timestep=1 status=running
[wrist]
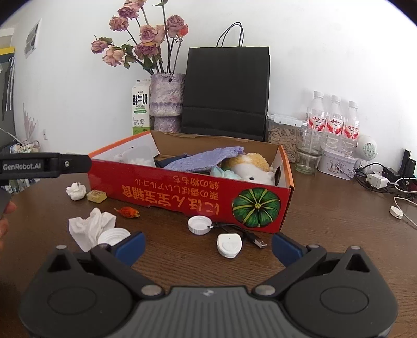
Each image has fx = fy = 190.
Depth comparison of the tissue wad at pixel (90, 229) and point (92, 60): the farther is point (92, 60).
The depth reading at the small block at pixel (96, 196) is 28.8 cm.
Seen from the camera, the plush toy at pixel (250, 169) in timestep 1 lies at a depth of 31.1 cm.
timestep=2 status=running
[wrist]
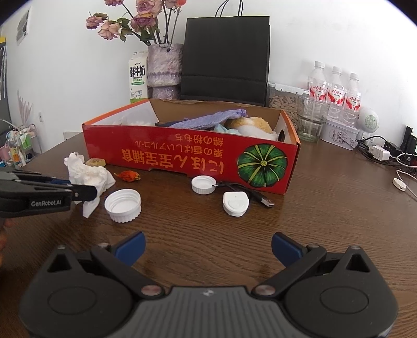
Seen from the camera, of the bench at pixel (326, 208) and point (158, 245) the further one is the bench at pixel (326, 208).
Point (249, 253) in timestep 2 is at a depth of 16.5 cm.
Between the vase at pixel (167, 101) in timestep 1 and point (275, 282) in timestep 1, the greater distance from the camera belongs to the vase at pixel (167, 101) in timestep 1.
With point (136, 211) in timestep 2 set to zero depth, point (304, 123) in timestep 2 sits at 23.8 cm.
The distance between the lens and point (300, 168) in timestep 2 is 31.1 cm.
